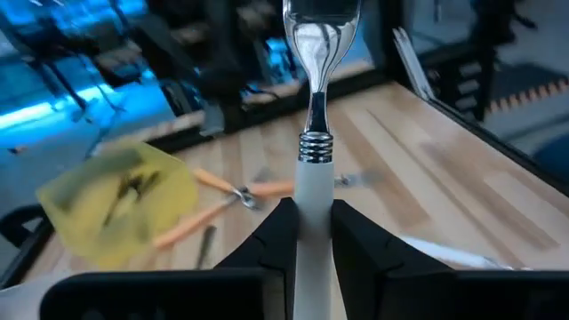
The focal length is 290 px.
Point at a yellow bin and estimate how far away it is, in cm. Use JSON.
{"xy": [117, 200], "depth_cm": 53.3}
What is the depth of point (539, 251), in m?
0.28
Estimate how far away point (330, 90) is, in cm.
64.4
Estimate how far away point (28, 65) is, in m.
3.60
